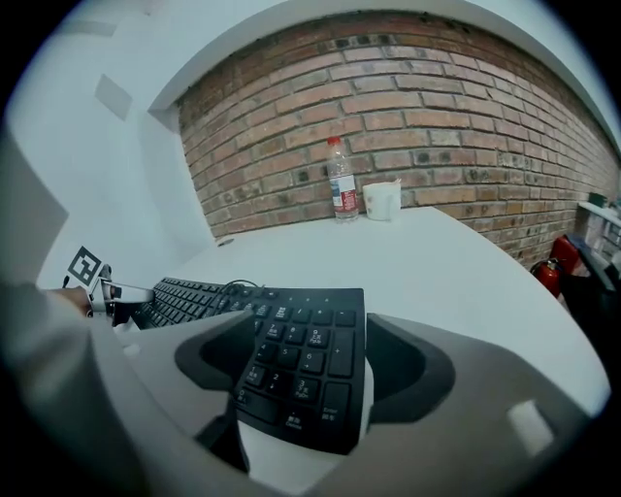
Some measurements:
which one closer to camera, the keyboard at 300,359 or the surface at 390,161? keyboard at 300,359
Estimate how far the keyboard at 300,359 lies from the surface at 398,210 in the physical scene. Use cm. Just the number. 37.8
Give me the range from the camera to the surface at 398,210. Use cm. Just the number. 33.7
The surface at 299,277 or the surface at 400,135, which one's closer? surface at 299,277
